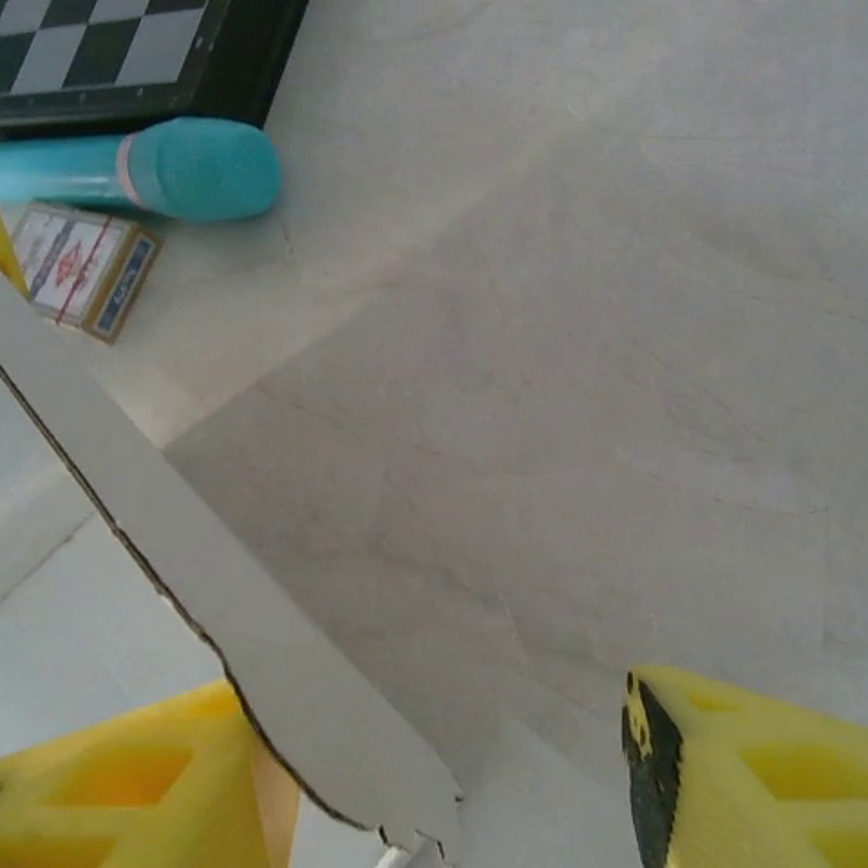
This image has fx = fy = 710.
Query: Give me the fingertip distance to the box @ (84, 261). In centimeters, please. Just the number.
Result: 33.2
